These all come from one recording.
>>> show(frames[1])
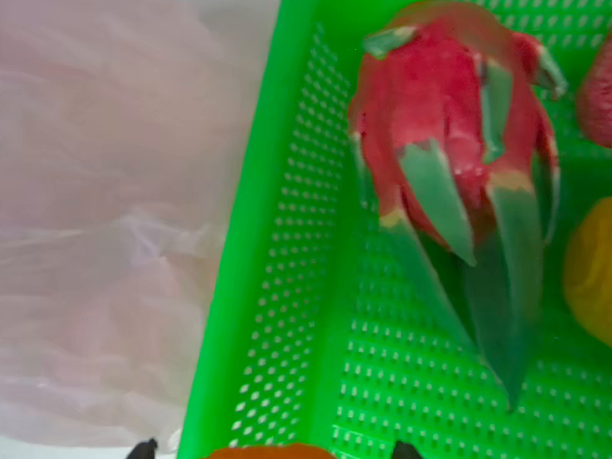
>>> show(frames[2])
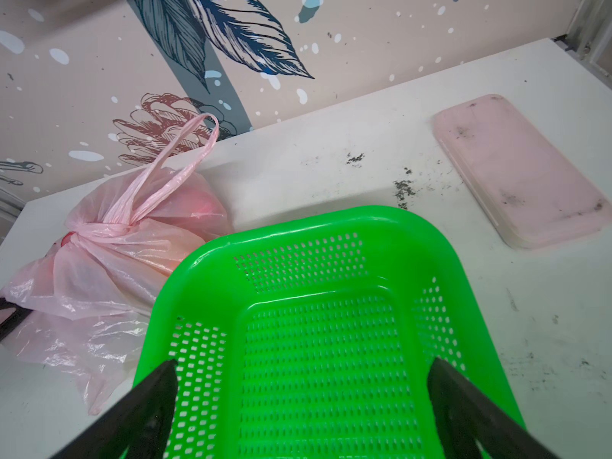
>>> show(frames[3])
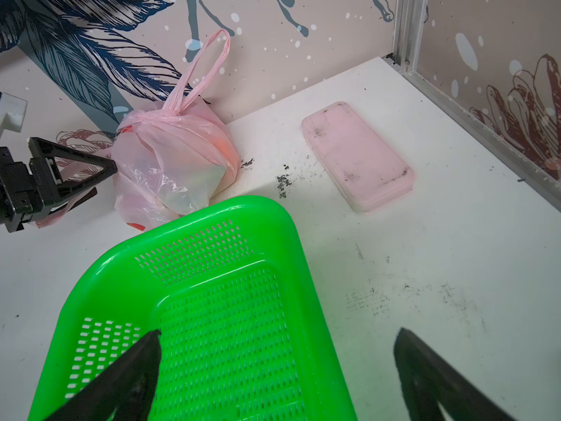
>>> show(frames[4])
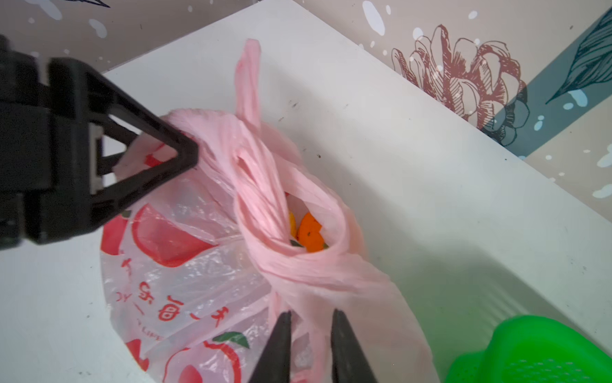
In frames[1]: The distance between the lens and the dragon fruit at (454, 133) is 18.4 cm.
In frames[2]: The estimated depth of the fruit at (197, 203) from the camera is 34.2 cm.
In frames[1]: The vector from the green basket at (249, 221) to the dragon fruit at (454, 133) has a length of 9.6 cm.
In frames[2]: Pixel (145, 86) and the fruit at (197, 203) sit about 27.0 cm from each other.
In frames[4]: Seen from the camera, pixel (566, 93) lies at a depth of 33.1 cm.
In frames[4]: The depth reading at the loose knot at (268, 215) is 13.6 cm.
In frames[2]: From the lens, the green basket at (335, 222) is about 23.7 cm away.
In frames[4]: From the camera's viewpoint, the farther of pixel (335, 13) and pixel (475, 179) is pixel (335, 13).
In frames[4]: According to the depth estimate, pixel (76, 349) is 22.3 cm from the camera.
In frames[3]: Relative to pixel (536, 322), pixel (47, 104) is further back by 21.0 cm.
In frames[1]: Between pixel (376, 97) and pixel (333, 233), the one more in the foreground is pixel (376, 97).
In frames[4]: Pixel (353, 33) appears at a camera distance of 48.3 cm.
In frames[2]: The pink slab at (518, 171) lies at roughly 28.1 cm from the camera.
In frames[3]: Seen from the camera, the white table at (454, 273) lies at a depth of 26.2 cm.
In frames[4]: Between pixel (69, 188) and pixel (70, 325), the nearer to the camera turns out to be pixel (69, 188).
